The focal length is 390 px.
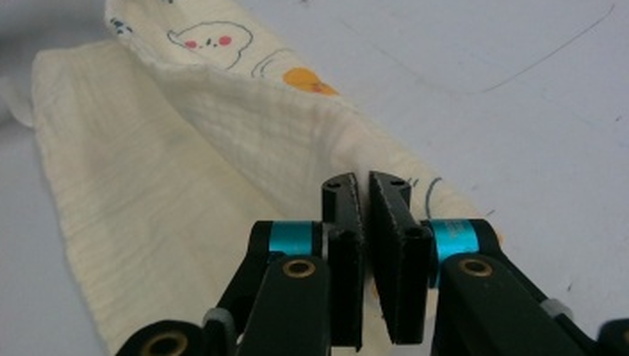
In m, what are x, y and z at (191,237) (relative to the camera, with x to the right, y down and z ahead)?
(-0.061, 0.030, 0.193)

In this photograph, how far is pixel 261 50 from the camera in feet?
0.878

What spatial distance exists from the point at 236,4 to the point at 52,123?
0.158 metres

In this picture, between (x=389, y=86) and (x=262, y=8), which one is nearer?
(x=389, y=86)

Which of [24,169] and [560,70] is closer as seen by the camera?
[560,70]

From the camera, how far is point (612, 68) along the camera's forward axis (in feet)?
0.690

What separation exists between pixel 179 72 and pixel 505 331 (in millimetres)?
194

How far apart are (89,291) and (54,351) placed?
0.093 feet

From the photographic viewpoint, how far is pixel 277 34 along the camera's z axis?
283 millimetres

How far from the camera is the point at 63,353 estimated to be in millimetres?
169

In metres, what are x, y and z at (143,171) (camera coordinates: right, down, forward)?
(-0.099, -0.003, 0.226)

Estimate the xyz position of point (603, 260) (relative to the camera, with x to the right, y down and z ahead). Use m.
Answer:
(0.116, 0.033, 0.151)

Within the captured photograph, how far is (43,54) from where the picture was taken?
1.046 ft

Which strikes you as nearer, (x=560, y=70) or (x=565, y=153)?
(x=565, y=153)

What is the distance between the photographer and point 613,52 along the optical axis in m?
0.217

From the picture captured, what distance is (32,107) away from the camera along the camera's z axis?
286 mm

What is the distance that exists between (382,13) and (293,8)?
71 mm

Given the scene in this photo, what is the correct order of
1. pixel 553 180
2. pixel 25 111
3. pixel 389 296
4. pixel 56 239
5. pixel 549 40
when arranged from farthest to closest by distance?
pixel 25 111 > pixel 549 40 > pixel 56 239 > pixel 553 180 > pixel 389 296

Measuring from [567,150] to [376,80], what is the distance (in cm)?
10.9

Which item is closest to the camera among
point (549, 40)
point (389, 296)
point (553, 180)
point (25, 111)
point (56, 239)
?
point (389, 296)

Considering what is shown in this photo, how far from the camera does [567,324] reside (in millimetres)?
59

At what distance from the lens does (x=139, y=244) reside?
0.641ft

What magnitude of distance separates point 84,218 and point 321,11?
0.699 feet
